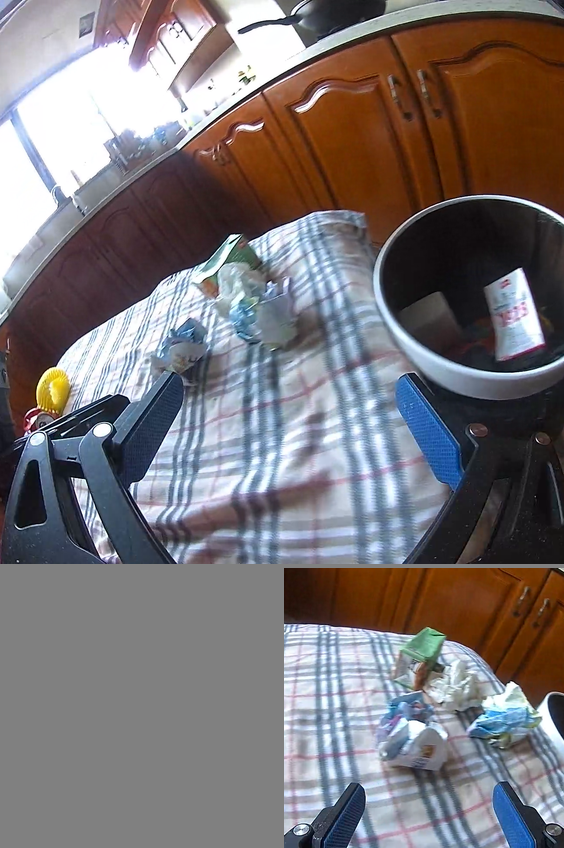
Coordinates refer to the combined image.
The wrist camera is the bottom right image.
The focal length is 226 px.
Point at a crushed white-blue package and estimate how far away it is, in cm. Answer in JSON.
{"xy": [414, 738], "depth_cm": 15.9}
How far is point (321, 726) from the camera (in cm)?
18.9
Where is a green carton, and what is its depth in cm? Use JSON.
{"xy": [421, 655], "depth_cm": 24.3}
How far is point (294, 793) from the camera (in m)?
0.141
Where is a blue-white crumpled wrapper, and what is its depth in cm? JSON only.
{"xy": [505, 714], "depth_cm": 20.8}
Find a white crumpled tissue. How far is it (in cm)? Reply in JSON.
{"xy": [459, 686], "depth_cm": 23.6}
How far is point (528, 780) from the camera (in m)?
0.226
